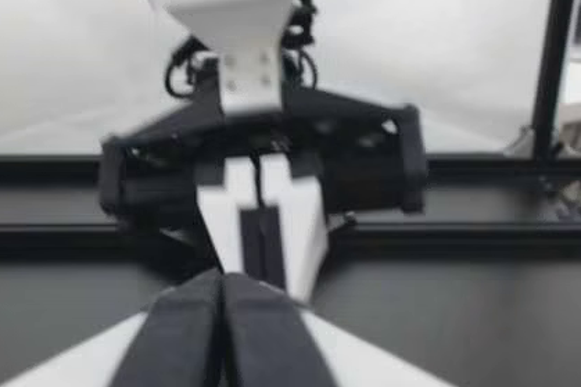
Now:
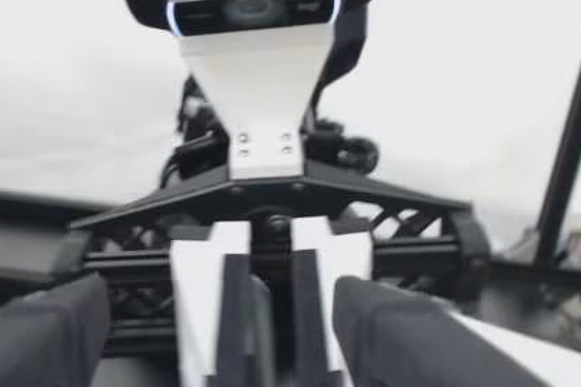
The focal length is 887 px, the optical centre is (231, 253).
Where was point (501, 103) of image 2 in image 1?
[485, 12]
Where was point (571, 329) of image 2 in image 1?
[571, 214]
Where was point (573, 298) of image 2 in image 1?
[572, 185]
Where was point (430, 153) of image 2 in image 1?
[426, 67]
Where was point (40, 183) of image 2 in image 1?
[74, 142]
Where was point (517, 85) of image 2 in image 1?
out of view
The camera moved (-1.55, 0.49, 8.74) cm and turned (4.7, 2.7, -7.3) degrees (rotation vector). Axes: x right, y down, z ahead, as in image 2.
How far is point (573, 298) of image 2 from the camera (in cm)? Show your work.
Same point in image 1: (572, 185)
Lens distortion: small
Without the rotation = (572, 185) rotated by (-4.7, -2.7, 7.3) degrees = (526, 299)
Parallax in x = 526 - 573 = -47 px
Pixels from centre = 526 - 231 = 295 px
Depth = (focal length × move right - pixels from centre × move ahead) / parallax = (887 × (-1.55) - 295 × 8.74) / (-47) = (-1374.85 - 2578.3) / (-47) = -3953.15 / (-47) = 84.1 cm
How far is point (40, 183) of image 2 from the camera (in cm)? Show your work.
Same point in image 1: (74, 142)
Lens distortion: small
Without the rotation = (74, 142) rotated by (-4.7, -2.7, 7.3) degrees = (43, 193)
Parallax in y = 193 - 183 = 10 px
Pixels from centre = 193 - 253 = -60 px
Depth = (focal length × move down - pixels from centre × move ahead) / parallax = (887 × 0.49 - (-60) × 8.74) / 10 = (434.63 - (-524.4)) / 10 = 959.03 / 10 = 95.9 cm
